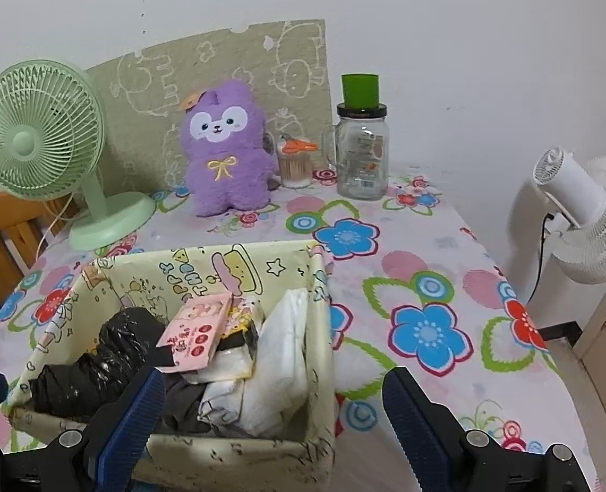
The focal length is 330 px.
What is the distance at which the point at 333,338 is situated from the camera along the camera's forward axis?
0.933ft

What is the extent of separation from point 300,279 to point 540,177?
56.6cm

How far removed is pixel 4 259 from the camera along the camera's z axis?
615 mm

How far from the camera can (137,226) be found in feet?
1.611

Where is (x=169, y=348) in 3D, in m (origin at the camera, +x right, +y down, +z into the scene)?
(-0.082, 0.062, 0.182)

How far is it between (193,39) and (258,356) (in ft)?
1.723

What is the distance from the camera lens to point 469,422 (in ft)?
0.665

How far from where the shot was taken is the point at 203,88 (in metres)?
0.513

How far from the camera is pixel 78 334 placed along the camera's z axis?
0.203 m

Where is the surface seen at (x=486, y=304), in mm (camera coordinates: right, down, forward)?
(195, 55, 303)

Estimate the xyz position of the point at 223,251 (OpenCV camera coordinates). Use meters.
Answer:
(-0.059, 0.004, 0.239)

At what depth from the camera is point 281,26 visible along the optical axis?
1.523 feet

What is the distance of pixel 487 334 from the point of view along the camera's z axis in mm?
271

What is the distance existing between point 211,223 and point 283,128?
0.228 meters

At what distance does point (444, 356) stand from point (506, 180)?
1.890 ft

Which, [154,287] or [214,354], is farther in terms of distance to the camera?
[154,287]

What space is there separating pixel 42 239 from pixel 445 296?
84.4 cm

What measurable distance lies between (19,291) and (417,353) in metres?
0.570

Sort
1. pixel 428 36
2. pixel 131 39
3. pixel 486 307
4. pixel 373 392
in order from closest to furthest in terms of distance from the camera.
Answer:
pixel 373 392 → pixel 486 307 → pixel 131 39 → pixel 428 36

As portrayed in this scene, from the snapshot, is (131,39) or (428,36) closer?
(131,39)

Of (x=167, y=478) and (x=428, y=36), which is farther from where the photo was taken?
(x=428, y=36)

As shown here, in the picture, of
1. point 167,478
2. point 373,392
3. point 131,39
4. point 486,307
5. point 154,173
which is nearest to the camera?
point 167,478

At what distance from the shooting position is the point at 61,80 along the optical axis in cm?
29.1
